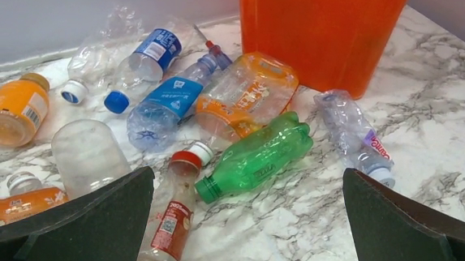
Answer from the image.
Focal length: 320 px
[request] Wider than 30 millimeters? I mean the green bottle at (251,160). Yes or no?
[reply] Yes
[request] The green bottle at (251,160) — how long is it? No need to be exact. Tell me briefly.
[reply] About 159 millimeters, I think.
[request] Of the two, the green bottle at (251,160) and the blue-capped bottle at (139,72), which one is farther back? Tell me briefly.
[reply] The blue-capped bottle, by depth.
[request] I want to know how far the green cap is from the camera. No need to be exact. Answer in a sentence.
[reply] That's 379 millimeters.
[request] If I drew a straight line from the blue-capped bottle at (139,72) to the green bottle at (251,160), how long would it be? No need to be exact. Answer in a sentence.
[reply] It comes to 249 millimeters.
